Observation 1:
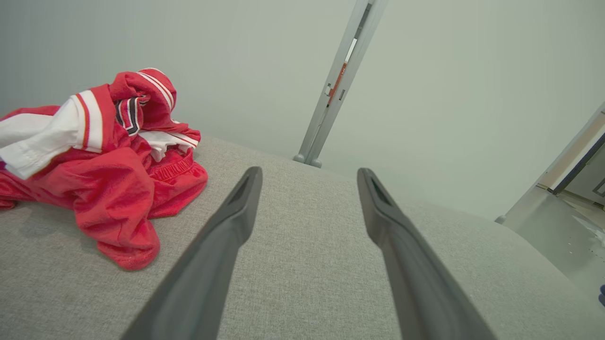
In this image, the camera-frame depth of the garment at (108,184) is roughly 7.9in.
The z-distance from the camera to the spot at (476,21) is 25.7in.
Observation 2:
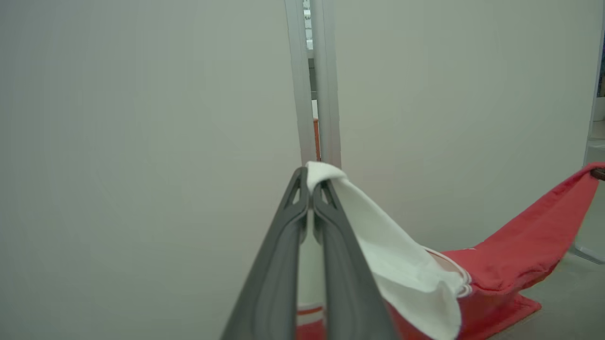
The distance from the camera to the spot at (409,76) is 17.7in.
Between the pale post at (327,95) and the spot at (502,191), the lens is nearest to the pale post at (327,95).
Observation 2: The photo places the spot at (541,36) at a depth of 21.2in.
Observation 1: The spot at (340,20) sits 24.9in from the camera.
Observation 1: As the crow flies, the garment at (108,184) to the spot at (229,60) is 22.2in.
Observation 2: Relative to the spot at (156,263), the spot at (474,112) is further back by 5.3in.
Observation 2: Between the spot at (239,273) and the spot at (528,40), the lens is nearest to the spot at (239,273).
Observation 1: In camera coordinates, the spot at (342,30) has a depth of 25.4in.
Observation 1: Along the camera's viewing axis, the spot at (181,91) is 27.4in out.
